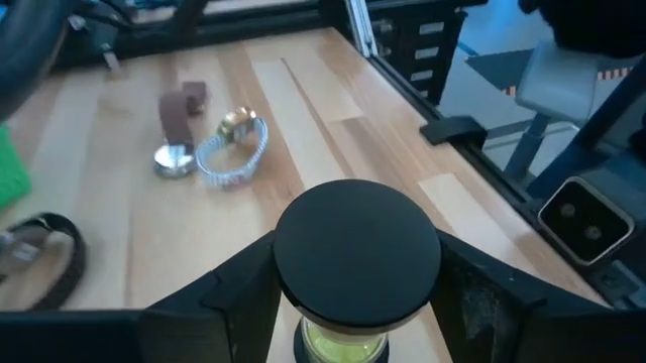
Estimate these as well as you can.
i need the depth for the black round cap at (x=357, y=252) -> 86 millimeters
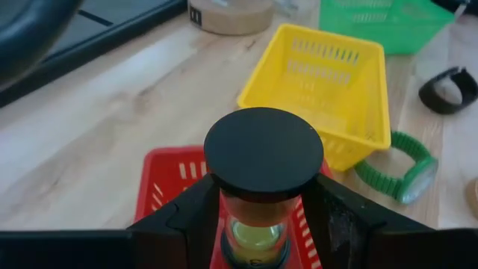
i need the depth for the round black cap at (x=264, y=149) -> 92 millimeters
